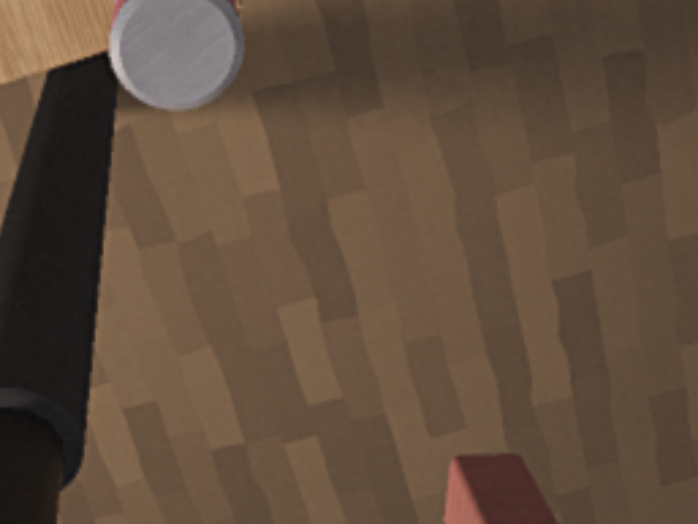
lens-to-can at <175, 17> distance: 0.38 metres
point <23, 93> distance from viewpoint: 1.22 metres
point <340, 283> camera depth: 1.43 metres
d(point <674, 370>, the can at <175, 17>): 1.34 metres
